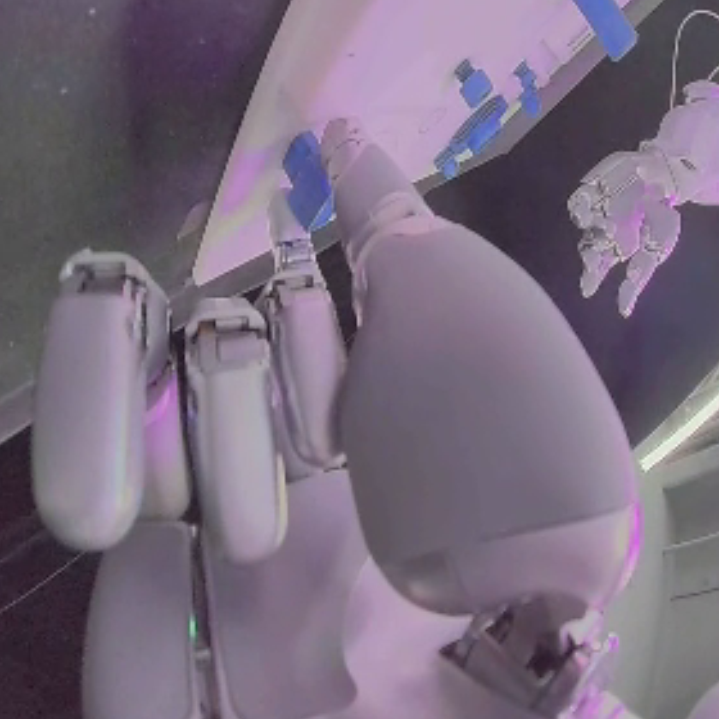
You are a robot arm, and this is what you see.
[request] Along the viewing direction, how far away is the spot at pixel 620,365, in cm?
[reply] 111.6 cm
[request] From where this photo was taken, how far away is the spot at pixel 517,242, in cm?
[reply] 107.1 cm
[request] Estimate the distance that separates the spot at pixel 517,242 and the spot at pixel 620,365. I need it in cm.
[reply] 58.8 cm
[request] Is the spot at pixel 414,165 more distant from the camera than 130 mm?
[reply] yes
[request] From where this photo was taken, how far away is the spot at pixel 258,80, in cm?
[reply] 8.0 cm
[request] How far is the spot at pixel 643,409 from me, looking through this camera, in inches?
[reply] 44.9 in
